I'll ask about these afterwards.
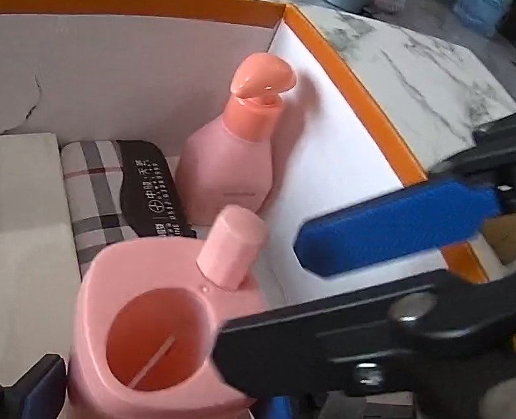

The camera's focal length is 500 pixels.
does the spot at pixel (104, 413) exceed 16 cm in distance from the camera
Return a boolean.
False

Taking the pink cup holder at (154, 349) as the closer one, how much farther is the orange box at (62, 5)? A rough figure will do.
6 cm.

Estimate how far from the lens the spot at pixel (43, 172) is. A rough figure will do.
22 cm.

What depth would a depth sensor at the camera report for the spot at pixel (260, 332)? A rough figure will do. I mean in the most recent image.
9 cm.

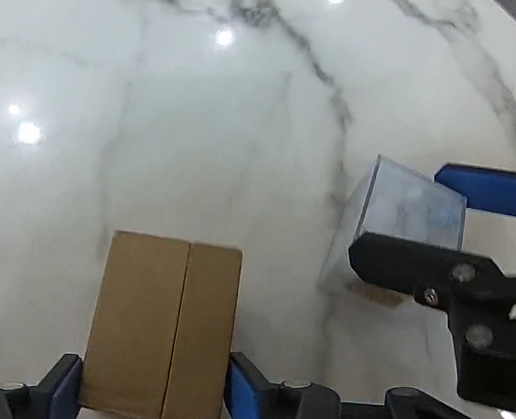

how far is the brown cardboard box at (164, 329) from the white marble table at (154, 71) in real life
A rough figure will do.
16 cm.

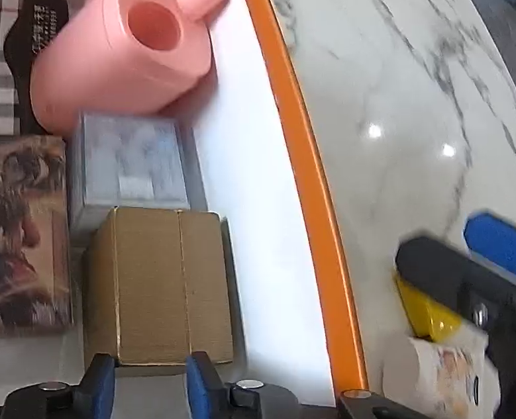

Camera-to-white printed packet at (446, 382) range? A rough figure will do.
27 cm.

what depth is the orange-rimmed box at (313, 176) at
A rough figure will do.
15 cm.

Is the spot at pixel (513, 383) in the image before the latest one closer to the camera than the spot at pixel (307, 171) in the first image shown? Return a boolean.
True

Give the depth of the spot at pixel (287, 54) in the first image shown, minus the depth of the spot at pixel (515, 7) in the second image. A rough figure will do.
-82 cm.

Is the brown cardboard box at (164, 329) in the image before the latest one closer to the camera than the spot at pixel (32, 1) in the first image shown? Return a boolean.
True

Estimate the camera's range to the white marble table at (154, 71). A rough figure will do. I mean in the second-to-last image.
26 cm.

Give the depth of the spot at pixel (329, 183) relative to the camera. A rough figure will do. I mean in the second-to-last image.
24 cm.

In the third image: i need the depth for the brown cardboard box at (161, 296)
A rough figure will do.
16 cm.

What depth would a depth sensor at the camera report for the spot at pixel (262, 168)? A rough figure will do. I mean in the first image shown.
25 cm.

